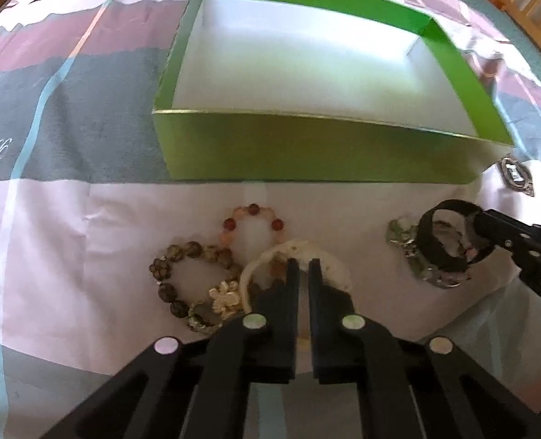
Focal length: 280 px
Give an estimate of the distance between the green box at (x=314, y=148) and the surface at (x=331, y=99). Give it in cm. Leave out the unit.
11.0

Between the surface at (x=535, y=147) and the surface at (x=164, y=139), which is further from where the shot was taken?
surface at (x=535, y=147)

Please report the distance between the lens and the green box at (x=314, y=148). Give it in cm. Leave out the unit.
16.5

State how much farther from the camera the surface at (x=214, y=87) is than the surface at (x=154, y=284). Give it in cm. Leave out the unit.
6.2

